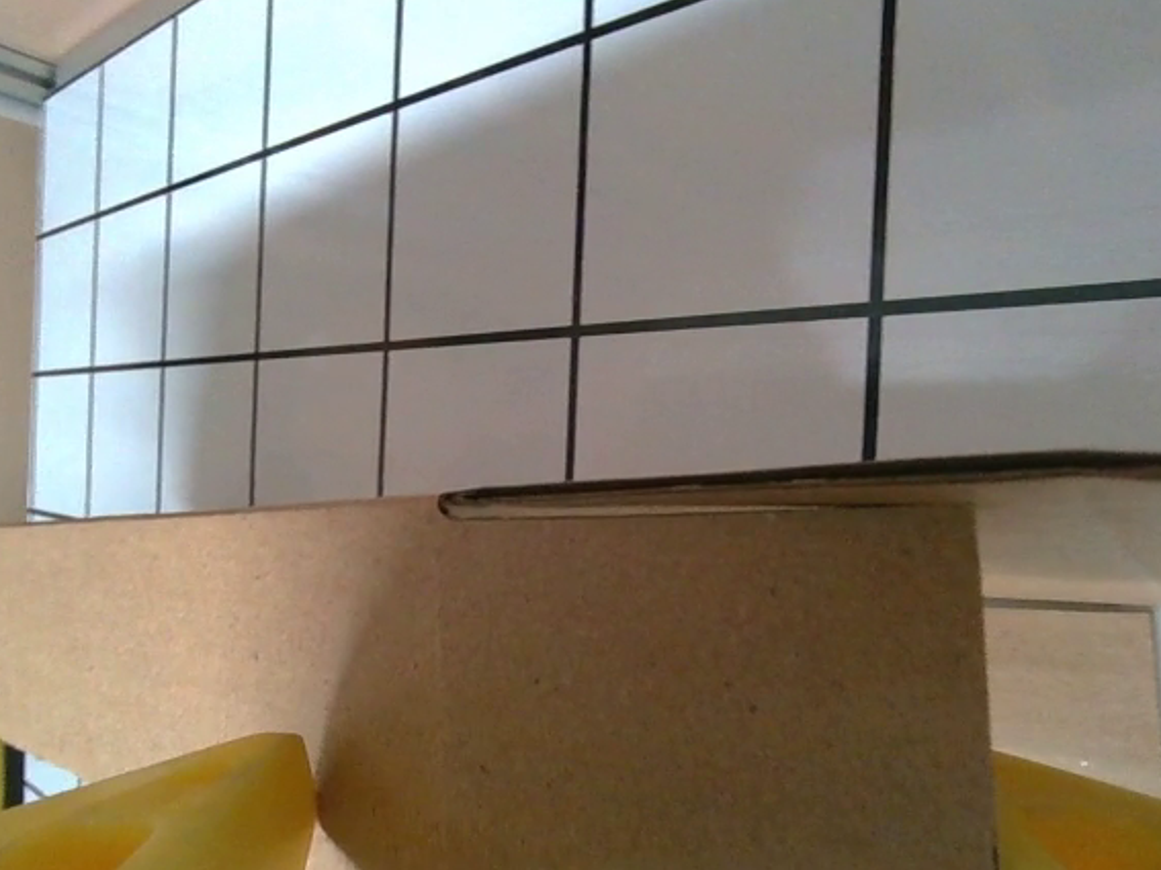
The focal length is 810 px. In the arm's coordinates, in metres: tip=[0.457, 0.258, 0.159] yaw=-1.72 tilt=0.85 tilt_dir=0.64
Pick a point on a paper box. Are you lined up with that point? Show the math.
Paper box: at (703, 690)
Spot straight below the gripper: (576, 771)
Gap right in the picture ≈ 0.027 m
Gap up in the picture ≈ 0.014 m
Picture right, in the arm's axes = (cos(yaw), sin(yaw)) = (cos(-1.72), sin(-1.72)) = (-0.149, -0.989)
Picture up, in the arm's axes = (-sin(yaw), cos(yaw)) = (0.989, -0.149)
Move = gap right * picture right + gap up * picture up = 0.027 * (-0.149, -0.989) + 0.014 * (0.989, -0.149) = (0.010, -0.029) m
Target = tip + move = (0.457, 0.258) + (0.010, -0.029) = (0.467, 0.229) m
Length of the move = sqrt(0.010^2 + (-0.029)^2) = 0.031 m
Lined up (within 0.02 m)? 0.031 >= 0.02, so no
